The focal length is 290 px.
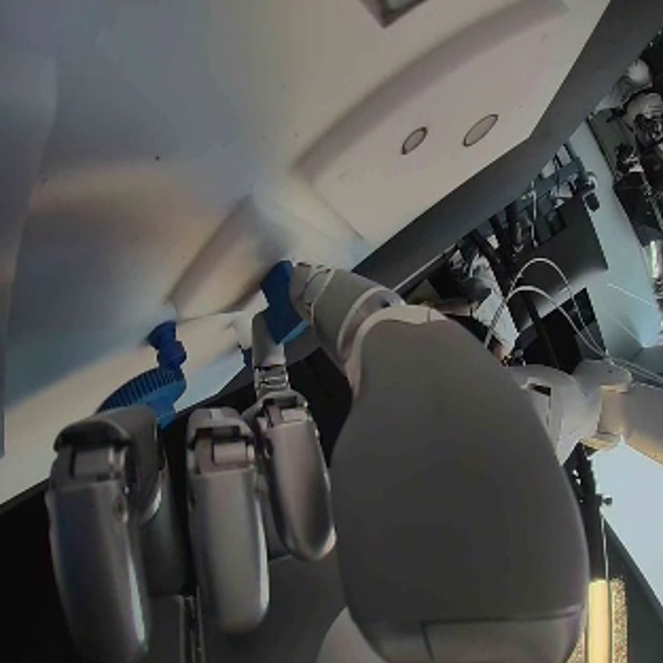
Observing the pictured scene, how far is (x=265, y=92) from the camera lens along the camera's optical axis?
6.0cm

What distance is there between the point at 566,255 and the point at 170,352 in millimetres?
1478

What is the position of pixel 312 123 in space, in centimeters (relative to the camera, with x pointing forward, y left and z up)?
(7.9, 0.6, 5.0)

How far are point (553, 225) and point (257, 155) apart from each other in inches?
58.46

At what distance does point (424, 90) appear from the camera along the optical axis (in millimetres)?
79

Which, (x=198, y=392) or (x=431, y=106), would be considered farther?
(x=198, y=392)

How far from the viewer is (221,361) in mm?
230

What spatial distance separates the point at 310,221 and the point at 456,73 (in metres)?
0.075

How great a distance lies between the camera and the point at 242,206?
0.090 m

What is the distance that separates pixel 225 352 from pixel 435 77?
0.203m

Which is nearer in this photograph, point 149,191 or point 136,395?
point 149,191

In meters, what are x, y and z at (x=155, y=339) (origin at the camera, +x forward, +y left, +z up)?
(0.118, 0.081, -0.001)

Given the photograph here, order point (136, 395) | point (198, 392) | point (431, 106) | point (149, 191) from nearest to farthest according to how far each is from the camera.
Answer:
point (149, 191), point (431, 106), point (136, 395), point (198, 392)

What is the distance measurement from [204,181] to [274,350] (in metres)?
0.080

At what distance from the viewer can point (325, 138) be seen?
3.43 inches

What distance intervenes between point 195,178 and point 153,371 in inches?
4.44

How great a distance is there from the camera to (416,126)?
0.310 feet

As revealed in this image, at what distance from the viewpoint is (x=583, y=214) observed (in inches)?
39.07

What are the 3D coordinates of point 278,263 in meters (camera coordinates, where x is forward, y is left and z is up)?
(0.128, 0.024, 0.025)

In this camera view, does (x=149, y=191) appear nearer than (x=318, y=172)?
Yes

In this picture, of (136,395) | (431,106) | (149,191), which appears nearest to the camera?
(149,191)

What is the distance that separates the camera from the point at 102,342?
0.301ft

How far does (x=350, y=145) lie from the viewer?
87mm
